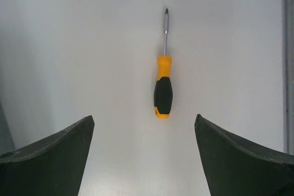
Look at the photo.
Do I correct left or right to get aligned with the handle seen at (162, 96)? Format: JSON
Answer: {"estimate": "right"}
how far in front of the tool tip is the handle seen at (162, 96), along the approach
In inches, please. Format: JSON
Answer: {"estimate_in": 4}
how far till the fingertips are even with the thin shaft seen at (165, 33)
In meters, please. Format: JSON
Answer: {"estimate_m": 0.21}
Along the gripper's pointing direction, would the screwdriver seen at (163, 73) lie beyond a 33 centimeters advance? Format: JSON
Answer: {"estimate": false}
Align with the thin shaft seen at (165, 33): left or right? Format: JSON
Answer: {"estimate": "right"}
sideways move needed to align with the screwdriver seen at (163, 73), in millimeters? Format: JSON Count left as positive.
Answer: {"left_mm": -32}
